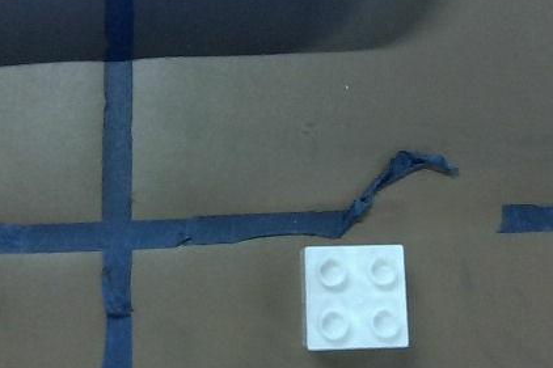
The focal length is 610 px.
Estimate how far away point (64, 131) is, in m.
0.21
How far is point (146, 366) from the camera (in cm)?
20.3
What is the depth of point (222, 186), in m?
0.21
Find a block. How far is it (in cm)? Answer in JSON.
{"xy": [353, 283], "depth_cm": 19.2}
